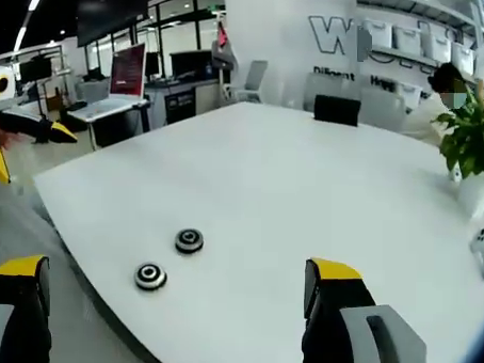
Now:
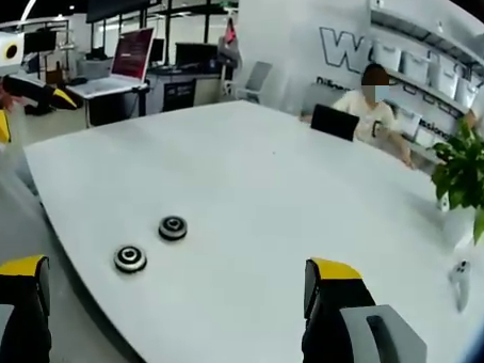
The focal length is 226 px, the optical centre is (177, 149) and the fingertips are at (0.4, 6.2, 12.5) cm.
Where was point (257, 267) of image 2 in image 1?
[275, 270]
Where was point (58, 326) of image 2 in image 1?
[86, 348]
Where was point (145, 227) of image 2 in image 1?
[162, 243]
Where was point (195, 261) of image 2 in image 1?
[213, 271]
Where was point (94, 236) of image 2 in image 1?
[113, 258]
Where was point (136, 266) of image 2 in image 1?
[157, 283]
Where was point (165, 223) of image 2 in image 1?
[181, 237]
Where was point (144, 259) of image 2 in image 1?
[164, 275]
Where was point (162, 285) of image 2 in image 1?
[183, 299]
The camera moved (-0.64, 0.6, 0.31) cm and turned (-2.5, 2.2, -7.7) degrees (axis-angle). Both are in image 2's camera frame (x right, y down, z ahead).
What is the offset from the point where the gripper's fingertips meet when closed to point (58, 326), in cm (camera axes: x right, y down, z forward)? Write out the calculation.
In image 1: (86, 348)
Lens distortion: too large to triangulate
Estimated depth ≈ 15.7 cm
Right of the camera ≈ -12.5 cm
Down from the camera ≈ 18.6 cm
Offset = (right, down, depth) − fingertips = (-12.5, 18.6, 15.7) − (0.4, 6.2, 12.5) = (-12.9, 12.4, 3.2) cm
Between the fingers? no
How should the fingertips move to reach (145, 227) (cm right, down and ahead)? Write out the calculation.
In image 1: (162, 243)
Lens distortion: small
Corrected for the turn = (162, 243) rotated by (2.5, -2.2, 7.7) degrees = (142, 229)
Parallax in x = 142 − 145 = -3 px, too small to triangulate
Estimated depth ≈ 33.1 cm
Right of the camera ≈ -4.9 cm
Down from the camera ≈ 12.1 cm
Offset = (right, down, depth) − fingertips = (-4.9, 12.1, 33.1) − (0.4, 6.2, 12.5) = (-5.3, 5.9, 20.6) cm
Between the fingers? no
